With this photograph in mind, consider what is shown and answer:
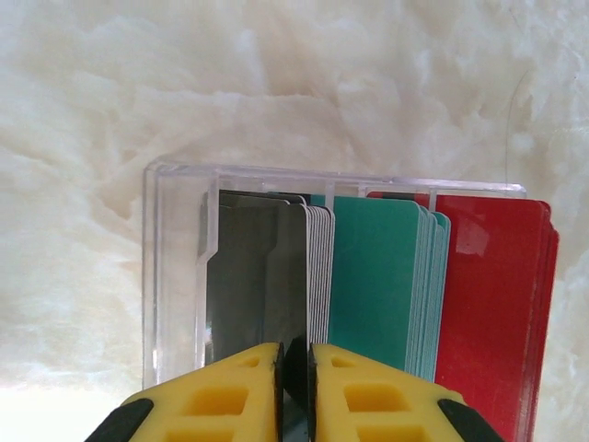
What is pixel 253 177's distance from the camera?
0.490ft

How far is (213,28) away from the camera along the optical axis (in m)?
0.137

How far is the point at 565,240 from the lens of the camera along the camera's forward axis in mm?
228

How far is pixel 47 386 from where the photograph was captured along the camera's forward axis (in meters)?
0.130

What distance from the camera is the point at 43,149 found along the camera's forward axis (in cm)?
12.2

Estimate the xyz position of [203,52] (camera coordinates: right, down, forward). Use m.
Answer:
(-0.035, -0.066, 0.137)

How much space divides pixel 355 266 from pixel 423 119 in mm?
101

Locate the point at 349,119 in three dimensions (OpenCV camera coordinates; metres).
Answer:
(0.024, -0.047, 0.162)

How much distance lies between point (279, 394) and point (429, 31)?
17.3 centimetres

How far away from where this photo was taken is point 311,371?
0.081m

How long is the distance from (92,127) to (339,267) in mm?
98

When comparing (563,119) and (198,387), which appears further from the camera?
(563,119)

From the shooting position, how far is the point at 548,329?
232mm

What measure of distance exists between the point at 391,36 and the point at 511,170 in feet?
0.339

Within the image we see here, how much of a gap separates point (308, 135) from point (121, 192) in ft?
0.257

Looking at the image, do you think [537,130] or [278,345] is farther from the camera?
[537,130]

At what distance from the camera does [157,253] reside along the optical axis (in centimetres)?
13.9

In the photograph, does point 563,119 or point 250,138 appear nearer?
point 250,138

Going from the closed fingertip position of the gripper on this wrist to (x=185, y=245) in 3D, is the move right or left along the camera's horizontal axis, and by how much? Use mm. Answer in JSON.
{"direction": "left", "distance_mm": 44}

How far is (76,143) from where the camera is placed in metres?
0.125

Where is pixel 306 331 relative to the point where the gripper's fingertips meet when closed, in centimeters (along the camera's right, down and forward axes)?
(0.2, -0.8, -0.1)

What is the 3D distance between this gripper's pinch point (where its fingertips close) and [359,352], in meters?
0.027

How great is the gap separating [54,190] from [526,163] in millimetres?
234

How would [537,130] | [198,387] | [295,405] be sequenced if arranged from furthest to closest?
1. [537,130]
2. [295,405]
3. [198,387]

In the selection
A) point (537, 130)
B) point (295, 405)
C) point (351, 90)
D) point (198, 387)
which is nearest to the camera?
point (198, 387)

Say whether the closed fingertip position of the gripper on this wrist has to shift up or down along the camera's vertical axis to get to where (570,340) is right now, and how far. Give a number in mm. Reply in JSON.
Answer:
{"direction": "down", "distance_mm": 43}

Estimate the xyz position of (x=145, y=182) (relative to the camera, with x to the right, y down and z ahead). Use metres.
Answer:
(-0.056, -0.016, 0.135)
